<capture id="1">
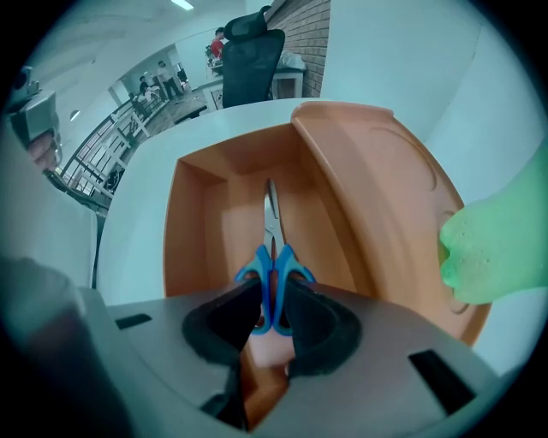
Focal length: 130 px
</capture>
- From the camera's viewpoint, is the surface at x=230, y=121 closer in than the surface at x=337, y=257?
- No
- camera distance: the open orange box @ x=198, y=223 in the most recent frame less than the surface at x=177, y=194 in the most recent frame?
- No
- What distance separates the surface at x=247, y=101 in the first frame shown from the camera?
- 57.2 centimeters
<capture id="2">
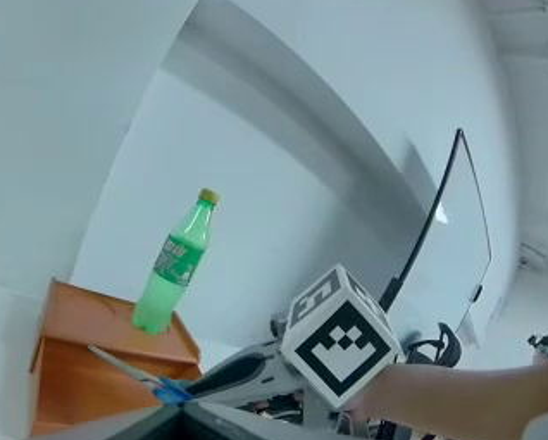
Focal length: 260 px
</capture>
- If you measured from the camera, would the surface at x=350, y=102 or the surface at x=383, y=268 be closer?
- The surface at x=350, y=102
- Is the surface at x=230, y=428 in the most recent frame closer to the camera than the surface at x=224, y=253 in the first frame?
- Yes
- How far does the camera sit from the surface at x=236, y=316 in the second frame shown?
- 86.4 centimeters
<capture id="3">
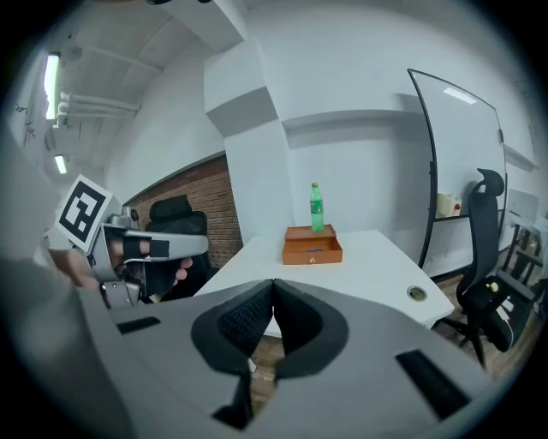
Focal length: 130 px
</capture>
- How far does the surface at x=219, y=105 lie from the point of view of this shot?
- 57.4 centimeters
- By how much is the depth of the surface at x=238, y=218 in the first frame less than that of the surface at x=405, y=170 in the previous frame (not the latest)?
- 84.4 centimeters
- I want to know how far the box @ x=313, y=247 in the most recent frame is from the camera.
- 60.1 centimeters
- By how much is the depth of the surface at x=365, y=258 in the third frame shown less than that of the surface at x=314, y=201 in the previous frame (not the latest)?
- 51.7 centimeters
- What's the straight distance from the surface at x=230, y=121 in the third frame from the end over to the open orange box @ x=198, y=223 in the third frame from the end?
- 24.4 centimeters
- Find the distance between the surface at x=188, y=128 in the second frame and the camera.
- 64.7 centimeters
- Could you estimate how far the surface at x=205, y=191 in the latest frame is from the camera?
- 117.0 centimeters
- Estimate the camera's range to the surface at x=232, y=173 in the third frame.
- 83.4 centimeters
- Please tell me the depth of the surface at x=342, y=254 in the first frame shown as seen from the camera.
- 10.9 centimeters
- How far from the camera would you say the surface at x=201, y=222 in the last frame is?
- 87.2 centimeters
